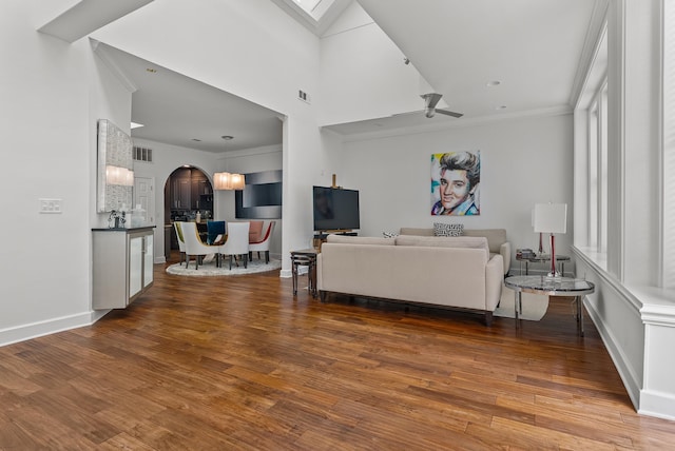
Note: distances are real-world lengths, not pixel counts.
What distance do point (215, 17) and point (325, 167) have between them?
10.7 ft

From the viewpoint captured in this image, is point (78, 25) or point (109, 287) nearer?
point (78, 25)

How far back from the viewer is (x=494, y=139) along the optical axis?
6570mm

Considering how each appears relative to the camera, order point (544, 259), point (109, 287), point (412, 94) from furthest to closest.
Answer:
1. point (412, 94)
2. point (544, 259)
3. point (109, 287)

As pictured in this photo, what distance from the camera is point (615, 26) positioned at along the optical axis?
249cm

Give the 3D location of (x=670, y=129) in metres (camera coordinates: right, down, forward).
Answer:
(1.86, -0.54, 2.06)

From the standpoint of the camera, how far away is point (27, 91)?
3094 mm

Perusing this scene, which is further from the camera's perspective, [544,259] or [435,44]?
[544,259]

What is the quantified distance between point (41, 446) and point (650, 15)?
3.92m

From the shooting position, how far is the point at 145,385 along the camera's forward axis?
2248mm

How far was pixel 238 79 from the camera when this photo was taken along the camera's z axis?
528 cm

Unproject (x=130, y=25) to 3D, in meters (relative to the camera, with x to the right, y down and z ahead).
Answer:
(-2.18, -2.10, 3.88)

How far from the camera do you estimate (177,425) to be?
1.81 m

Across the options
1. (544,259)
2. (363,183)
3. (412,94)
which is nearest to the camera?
(544,259)

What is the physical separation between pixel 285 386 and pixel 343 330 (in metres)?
1.19

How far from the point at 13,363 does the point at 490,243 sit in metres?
6.10

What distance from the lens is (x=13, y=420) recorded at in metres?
1.86

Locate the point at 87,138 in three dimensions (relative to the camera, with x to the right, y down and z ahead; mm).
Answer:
(-2398, -833, 3535)

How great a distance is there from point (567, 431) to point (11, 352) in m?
3.73

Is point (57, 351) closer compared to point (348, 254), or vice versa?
point (57, 351)

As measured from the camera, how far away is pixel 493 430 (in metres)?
1.76

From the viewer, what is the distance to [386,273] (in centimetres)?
400

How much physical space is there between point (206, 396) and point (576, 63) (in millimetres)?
4888
